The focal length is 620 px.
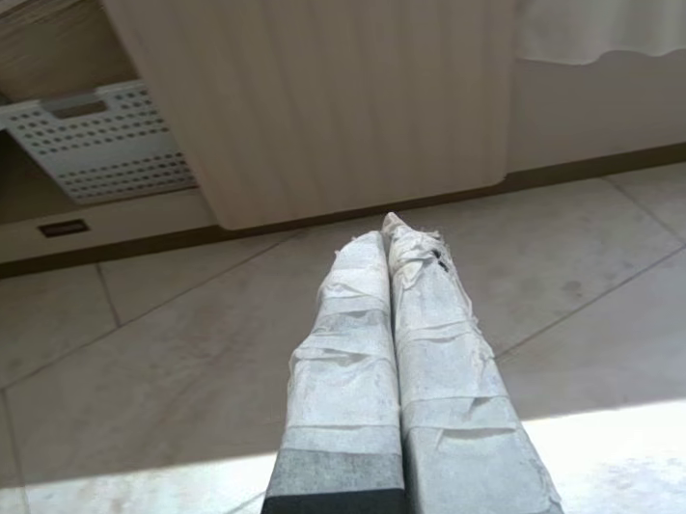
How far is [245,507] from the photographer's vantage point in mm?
694

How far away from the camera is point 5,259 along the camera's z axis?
936mm

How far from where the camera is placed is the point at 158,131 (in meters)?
0.828

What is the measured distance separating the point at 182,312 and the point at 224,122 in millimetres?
293

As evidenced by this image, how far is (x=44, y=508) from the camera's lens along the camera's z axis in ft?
2.423

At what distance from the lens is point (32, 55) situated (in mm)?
753

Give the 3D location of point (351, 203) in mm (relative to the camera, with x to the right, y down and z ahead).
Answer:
(11, -73, 867)

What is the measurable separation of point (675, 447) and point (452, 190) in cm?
41.6

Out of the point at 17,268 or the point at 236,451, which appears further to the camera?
the point at 17,268

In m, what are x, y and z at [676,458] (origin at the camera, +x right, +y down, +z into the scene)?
(0.351, 0.212, 0.640)

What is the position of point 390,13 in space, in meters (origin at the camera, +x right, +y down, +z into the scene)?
(0.048, -0.248, 0.641)

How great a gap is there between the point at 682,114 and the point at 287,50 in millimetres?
512

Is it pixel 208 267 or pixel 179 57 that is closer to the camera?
pixel 179 57

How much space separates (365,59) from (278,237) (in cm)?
33.6

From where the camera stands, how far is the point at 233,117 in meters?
0.733

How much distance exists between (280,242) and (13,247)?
39.9 cm

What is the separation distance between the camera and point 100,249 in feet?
3.108

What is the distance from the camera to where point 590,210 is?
0.853 metres

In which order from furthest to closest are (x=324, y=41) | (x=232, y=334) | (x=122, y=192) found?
(x=122, y=192) > (x=232, y=334) > (x=324, y=41)

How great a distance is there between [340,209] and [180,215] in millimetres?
231

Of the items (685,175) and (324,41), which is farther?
(685,175)

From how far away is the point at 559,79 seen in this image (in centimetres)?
73.4

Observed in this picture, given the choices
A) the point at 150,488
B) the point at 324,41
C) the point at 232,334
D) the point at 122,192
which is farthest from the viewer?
the point at 122,192
